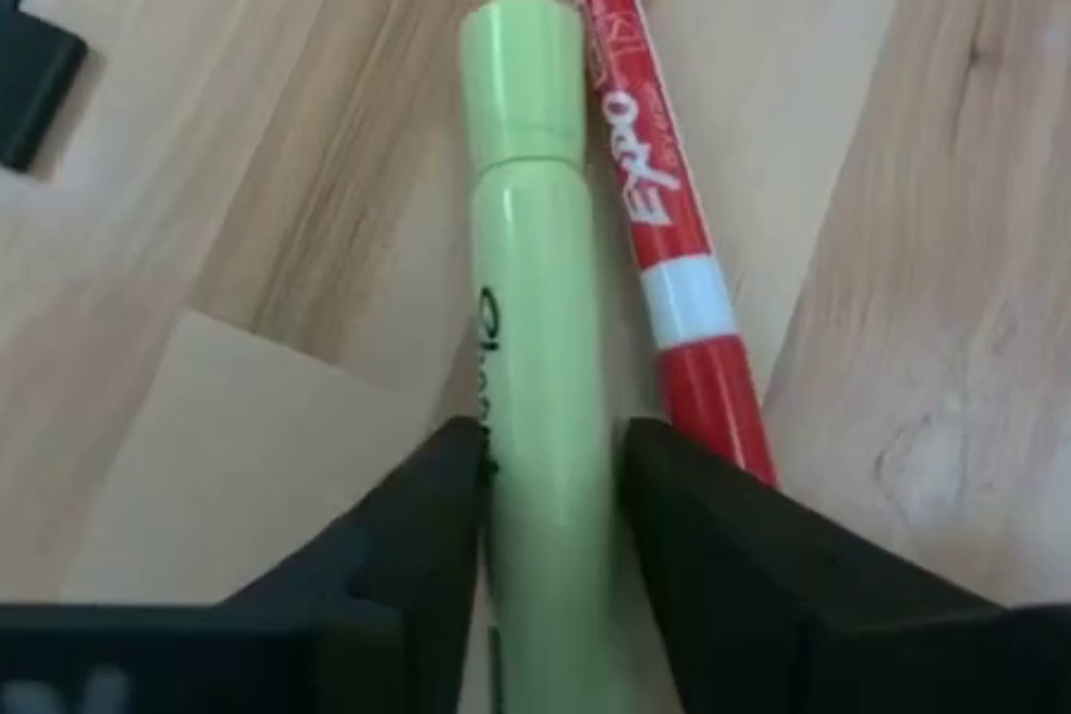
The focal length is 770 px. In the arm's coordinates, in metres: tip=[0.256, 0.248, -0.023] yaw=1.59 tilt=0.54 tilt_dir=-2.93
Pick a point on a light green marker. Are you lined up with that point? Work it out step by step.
Light green marker: pixel (539, 239)
Where the gripper would land: (555, 441)
Error right in the picture ~ -0.002 m
Error up in the picture ~ 0.024 m
Picture right, in the arm's axes = (cos(yaw), sin(yaw)) = (cos(1.59), sin(1.59)) = (-0.019, 1.000)
Picture up, in the arm's axes = (-sin(yaw), cos(yaw)) = (-1.000, -0.019)
Move = error right * picture right + error up * picture up = -0.002 * (-0.019, 1.000) + 0.024 * (-1.000, -0.019) = (-0.024, -0.002) m
Target = tip + move = (0.256, 0.248) + (-0.024, -0.002) = (0.232, 0.246) m
Length of the move = sqrt((-0.024)**2 + (-0.002)**2) = 0.024 m
Lined up (within 0.02 m)? 0.024 >= 0.02, so no
